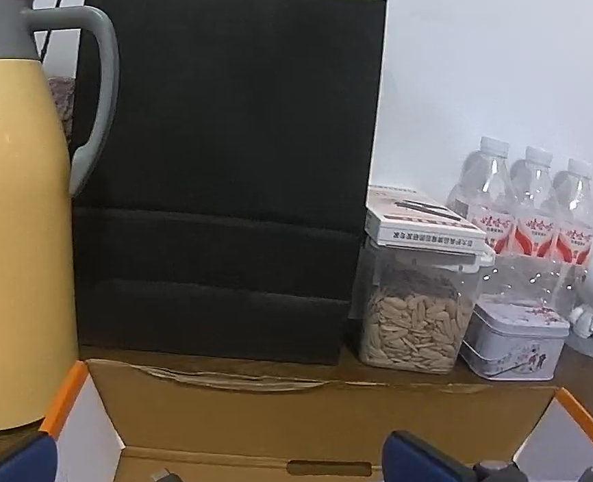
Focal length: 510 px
Give me the range from the camera to the point at [51, 219].
[A] 30.3 cm
[B] 50.8 cm
=> [A] 30.3 cm
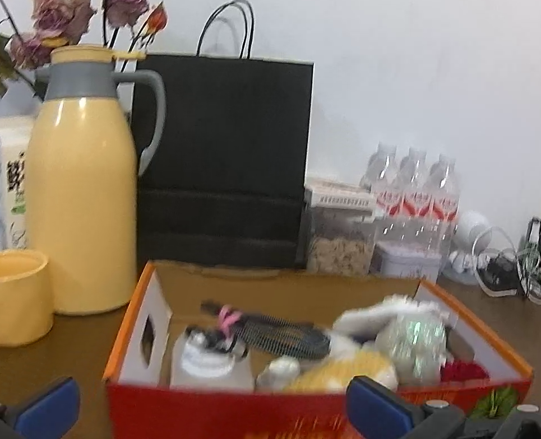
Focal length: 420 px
Give me the range from the camera to the yellow mug at [7, 298].
[A] 120.9 cm
[B] 34.4 cm
[C] 64.5 cm
=> [B] 34.4 cm
